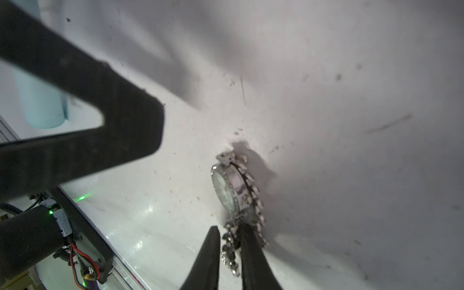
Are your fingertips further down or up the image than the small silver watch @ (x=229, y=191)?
down
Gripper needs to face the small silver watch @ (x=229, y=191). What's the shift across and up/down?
left 0 millimetres, up 32 millimetres
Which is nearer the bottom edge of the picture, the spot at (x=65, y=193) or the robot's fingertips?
the robot's fingertips
